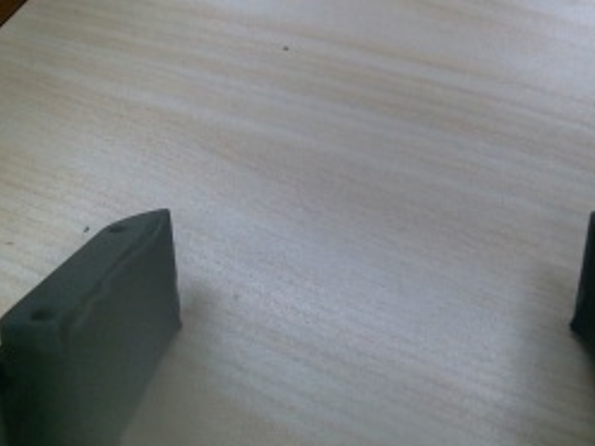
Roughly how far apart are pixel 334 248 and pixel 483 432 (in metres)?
0.045

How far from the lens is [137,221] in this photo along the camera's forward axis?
87mm

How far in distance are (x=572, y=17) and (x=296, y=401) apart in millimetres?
127

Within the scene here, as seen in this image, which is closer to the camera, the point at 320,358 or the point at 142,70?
the point at 320,358

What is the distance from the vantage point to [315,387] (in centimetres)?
9.8

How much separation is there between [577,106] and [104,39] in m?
0.126

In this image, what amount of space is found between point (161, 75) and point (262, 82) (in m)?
0.027

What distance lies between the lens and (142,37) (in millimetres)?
144

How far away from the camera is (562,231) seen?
110 millimetres

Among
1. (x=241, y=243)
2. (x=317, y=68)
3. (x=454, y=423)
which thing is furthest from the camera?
(x=317, y=68)

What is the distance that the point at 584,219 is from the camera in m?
0.112

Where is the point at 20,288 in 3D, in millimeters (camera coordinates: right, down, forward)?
(-57, 14, 112)

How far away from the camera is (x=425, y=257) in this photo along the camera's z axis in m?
0.109

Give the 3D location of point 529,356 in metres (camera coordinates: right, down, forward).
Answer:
(0.045, 0.026, 0.098)

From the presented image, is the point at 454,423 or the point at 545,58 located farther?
the point at 545,58

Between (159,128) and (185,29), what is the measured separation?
3.4 centimetres

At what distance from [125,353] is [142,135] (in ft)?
0.225

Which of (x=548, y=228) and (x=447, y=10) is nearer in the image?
(x=548, y=228)

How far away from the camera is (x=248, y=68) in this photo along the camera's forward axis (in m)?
0.137

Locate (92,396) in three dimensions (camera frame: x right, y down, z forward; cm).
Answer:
(-2.5, 2.1, 6.7)

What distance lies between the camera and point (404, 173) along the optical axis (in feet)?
0.391

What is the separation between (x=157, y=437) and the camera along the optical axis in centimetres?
9.7

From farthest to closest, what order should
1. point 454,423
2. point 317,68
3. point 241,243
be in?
point 317,68, point 241,243, point 454,423
